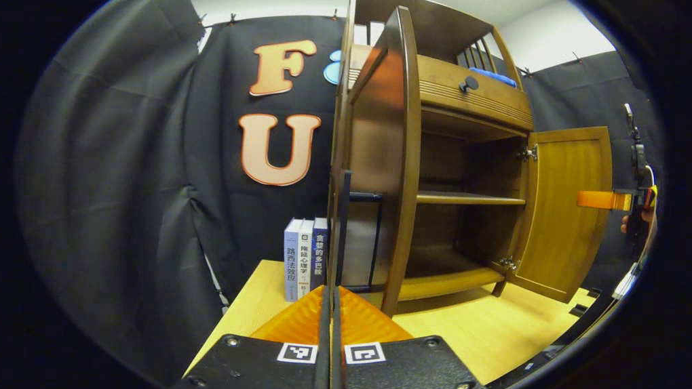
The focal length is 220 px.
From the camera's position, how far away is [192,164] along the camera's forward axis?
0.706m

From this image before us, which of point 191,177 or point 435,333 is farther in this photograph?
point 191,177

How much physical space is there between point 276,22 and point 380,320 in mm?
1219

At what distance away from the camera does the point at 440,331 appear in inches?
16.18

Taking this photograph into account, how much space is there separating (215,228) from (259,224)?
211 mm

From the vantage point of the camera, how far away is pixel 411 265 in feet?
2.243

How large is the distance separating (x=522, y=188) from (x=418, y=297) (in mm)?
465

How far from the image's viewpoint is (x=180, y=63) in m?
0.546

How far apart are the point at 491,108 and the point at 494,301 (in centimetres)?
65.9

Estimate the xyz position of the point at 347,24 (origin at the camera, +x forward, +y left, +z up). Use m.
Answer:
(0.385, -0.009, 0.483)

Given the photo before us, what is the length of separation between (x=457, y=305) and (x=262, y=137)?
943 millimetres

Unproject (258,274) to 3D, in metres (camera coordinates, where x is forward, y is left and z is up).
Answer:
(0.669, 0.300, -0.321)

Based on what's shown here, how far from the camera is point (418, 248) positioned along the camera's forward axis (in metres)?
0.833

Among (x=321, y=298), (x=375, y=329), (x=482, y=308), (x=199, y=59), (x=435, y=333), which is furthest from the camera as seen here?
(x=199, y=59)

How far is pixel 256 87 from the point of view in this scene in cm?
71.1

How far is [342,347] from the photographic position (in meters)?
0.074

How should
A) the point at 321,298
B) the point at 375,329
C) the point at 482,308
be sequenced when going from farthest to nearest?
the point at 482,308, the point at 321,298, the point at 375,329

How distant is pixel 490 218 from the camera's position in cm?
64.6

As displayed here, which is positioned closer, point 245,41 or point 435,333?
point 435,333

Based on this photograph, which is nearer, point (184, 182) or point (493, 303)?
point (493, 303)

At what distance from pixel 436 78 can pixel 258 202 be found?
771 millimetres

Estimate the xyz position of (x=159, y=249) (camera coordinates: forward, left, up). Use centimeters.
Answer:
(53.6, 65.7, -23.6)

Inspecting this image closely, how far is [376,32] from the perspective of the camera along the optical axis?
445 mm
